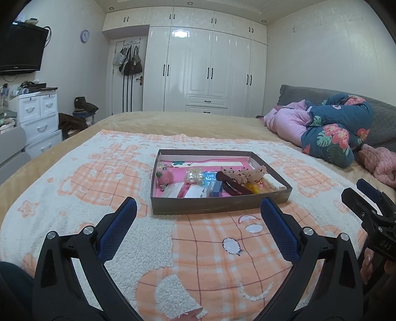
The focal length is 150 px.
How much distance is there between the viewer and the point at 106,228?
65 millimetres

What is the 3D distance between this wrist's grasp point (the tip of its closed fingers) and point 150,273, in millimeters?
123

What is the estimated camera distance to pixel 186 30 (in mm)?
2089

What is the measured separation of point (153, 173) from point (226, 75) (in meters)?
2.819

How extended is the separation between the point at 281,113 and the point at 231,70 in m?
2.055

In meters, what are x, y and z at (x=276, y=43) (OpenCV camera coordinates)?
(1.534, -2.194, 2.035)

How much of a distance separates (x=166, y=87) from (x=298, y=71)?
226.8cm

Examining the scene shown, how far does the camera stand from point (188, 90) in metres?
2.581

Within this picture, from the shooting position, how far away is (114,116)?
1.217m

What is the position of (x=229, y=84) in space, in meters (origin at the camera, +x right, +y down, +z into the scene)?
(0.601, -1.382, 2.633)

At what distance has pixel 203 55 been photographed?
2.350 meters

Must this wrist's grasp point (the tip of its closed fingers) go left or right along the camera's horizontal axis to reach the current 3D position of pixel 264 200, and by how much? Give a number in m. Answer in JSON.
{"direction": "right", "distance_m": 0.050}

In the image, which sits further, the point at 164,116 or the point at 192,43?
the point at 192,43

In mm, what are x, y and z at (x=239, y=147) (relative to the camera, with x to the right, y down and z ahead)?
(175, -39, 618)

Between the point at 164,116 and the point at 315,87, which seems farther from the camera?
the point at 315,87

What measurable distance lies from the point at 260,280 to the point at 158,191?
26.0 cm

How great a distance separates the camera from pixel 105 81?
2570mm

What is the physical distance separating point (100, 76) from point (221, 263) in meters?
3.454

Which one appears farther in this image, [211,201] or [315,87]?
[315,87]

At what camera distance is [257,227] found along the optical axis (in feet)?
0.767

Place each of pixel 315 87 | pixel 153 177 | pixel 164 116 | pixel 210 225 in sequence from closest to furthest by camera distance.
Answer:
pixel 210 225 → pixel 153 177 → pixel 164 116 → pixel 315 87

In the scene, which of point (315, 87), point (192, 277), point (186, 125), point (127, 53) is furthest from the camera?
point (127, 53)

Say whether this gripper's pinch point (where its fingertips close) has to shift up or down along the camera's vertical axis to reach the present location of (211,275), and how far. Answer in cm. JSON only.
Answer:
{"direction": "down", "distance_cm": 11.3}

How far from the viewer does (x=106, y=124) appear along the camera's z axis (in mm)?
857

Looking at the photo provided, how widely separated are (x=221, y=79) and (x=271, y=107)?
107.8 cm

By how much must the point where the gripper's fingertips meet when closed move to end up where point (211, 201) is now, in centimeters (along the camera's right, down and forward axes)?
(2.3, 4.2, 12.6)

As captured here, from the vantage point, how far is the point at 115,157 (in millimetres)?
439
